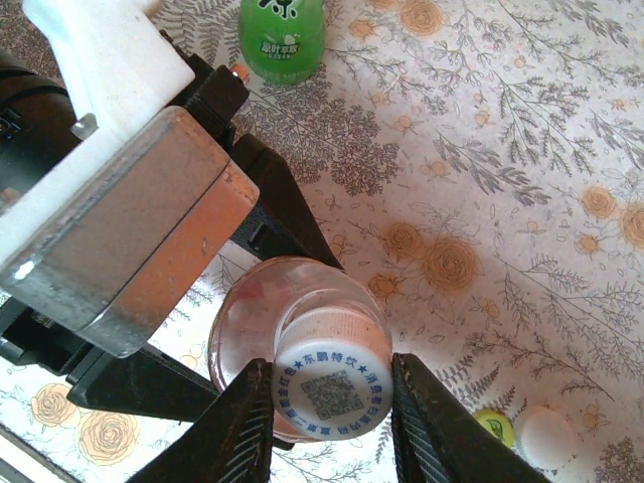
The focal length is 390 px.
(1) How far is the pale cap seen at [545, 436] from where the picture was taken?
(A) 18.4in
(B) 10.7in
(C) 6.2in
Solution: (B) 10.7in
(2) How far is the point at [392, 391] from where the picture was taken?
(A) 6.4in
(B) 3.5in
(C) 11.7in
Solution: (B) 3.5in
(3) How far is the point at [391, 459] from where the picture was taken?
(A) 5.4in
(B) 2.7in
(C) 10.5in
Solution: (C) 10.5in
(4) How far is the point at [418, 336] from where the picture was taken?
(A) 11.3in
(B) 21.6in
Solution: (A) 11.3in
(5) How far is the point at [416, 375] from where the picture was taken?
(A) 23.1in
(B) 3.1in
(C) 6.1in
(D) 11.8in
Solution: (B) 3.1in
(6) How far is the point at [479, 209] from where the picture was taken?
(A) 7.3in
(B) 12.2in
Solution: (B) 12.2in
